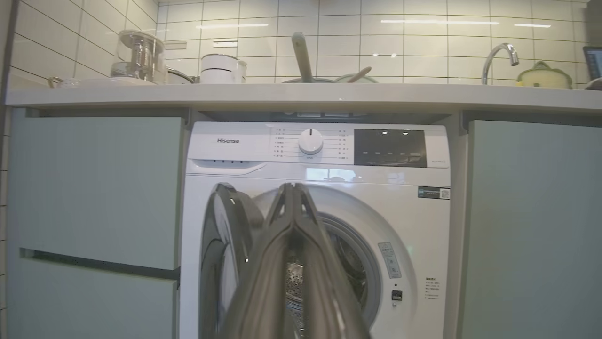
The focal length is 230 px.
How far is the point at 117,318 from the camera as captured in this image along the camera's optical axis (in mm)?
561

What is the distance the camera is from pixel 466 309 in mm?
460

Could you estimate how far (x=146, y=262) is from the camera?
0.547 metres

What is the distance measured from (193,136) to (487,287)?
2.323ft

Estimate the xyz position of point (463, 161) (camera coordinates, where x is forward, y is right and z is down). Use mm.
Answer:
(478, 338, -3)

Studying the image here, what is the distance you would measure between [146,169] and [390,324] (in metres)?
0.654

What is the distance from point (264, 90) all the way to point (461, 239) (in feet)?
1.650

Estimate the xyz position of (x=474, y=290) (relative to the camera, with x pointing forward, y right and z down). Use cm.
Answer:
(45.8, 35.4, 26.1)

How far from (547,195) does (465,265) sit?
0.218 meters

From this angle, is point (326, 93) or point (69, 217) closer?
point (326, 93)

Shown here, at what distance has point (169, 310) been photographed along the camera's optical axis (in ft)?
1.776

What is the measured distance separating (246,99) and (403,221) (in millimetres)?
413

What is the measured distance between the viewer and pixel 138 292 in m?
0.554

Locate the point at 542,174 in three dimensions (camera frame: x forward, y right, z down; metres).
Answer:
(0.451, 0.494, 0.024)

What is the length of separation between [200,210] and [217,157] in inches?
5.07

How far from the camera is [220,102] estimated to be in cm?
51.0

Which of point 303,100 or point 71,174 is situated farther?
point 71,174

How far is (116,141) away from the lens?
56.2cm

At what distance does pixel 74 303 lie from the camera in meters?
0.581

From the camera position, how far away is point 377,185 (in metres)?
0.482

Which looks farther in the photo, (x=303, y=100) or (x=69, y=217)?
(x=69, y=217)
